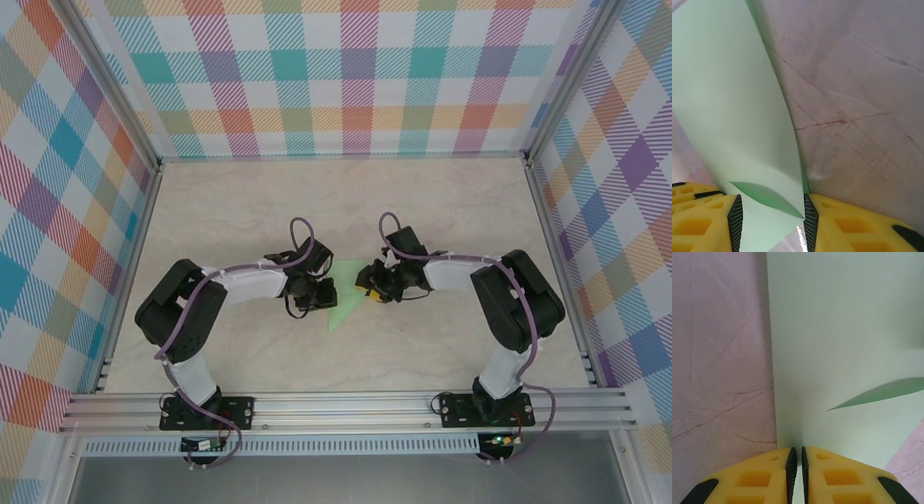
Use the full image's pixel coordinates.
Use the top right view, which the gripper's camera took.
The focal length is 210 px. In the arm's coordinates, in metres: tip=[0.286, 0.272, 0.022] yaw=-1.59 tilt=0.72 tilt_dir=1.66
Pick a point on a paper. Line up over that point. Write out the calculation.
Paper: pixel (724, 94)
Going straight down, the gripper lands at: (788, 188)
Offset right in the image ≈ -0.041 m
Offset up in the image ≈ 0.039 m
Image right, in the arm's axes = (cos(yaw), sin(yaw)) = (cos(-1.59), sin(-1.59)) = (-0.019, -1.000)
Image up, in the arm's axes = (-sin(yaw), cos(yaw)) = (1.000, -0.019)
Move = offset right * image right + offset up * image up = -0.041 * (-0.019, -1.000) + 0.039 * (1.000, -0.019) = (0.040, 0.040) m
Goal = tip + move = (0.286, 0.272) + (0.040, 0.040) = (0.326, 0.312) m
Distance to move = sqrt(0.040^2 + 0.040^2) = 0.057 m
Lined up before the move (within 0.02 m)? 0.057 >= 0.02, so no
